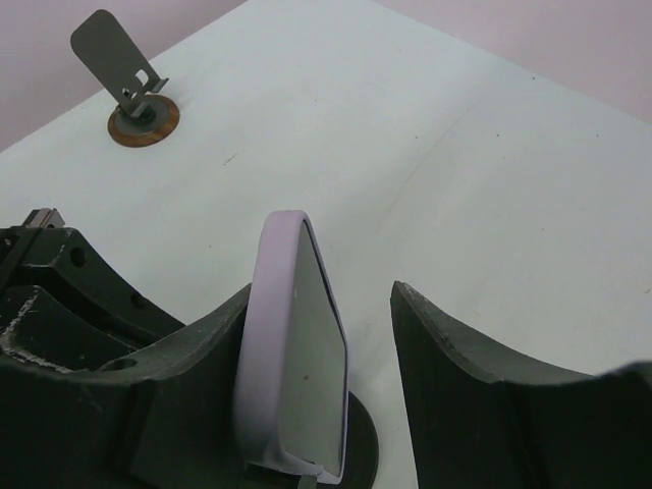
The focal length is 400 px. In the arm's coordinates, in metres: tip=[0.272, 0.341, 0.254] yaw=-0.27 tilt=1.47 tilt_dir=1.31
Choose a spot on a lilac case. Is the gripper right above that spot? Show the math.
Lilac case: pixel (259, 377)
Spot straight below the gripper: (327, 292)
Gap right in the image ≈ -0.014 m
Gap up in the image ≈ -0.042 m
Image right, in the arm's axes = (cos(yaw), sin(yaw)) = (cos(-0.27), sin(-0.27)) = (0.964, -0.267)
Image up, in the arm's axes = (-sin(yaw), cos(yaw)) = (0.267, 0.964)
Move = gap right · image right + gap up · image up = -0.014 · (0.964, -0.267) + (-0.042) · (0.267, 0.964) = (-0.025, -0.037) m
New position = tip + move = (0.272, 0.341) + (-0.025, -0.037) = (0.247, 0.304) m
Distance to move = √((-0.025)² + (-0.037)²) = 0.045 m
Lined up (within 0.02 m)? 0.045 ≥ 0.02, so no
